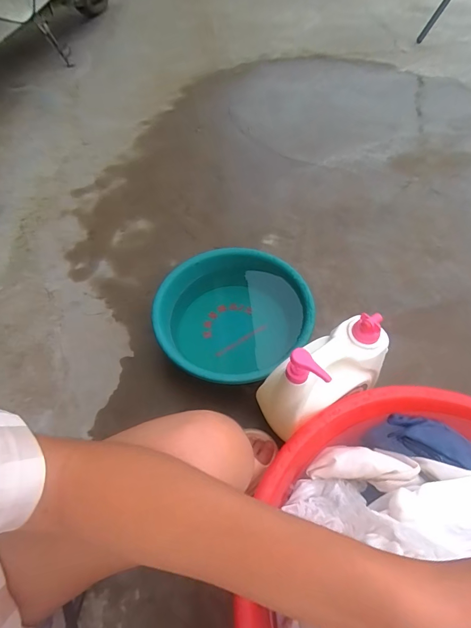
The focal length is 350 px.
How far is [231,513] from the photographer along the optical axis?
0.202m

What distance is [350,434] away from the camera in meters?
0.616

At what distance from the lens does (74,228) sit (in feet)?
3.808

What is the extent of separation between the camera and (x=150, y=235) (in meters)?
1.110

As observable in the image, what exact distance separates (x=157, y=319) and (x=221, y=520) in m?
0.605

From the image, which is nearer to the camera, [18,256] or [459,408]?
[459,408]

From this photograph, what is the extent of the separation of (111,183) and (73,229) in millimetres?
273

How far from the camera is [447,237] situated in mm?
1071

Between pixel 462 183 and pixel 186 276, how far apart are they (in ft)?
3.326

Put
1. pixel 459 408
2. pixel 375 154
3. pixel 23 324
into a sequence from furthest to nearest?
pixel 375 154
pixel 23 324
pixel 459 408

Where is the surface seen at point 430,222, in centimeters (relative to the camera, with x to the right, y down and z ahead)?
(60.9, -28.7, 109.0)

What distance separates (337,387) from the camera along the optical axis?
60.8cm

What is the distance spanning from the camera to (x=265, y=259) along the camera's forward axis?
86.2 centimetres

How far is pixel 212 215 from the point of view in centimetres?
117.3

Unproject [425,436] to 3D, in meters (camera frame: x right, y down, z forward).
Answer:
(0.314, 0.202, 0.575)

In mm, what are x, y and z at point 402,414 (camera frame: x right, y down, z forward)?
(290, 175, 605)

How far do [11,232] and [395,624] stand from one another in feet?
4.667

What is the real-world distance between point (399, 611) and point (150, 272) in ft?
3.217

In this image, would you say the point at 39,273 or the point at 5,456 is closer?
the point at 5,456

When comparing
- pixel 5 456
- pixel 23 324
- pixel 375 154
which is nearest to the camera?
pixel 5 456

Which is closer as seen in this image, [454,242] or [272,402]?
[272,402]

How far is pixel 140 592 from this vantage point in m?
0.609

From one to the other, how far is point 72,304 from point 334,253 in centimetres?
77.7
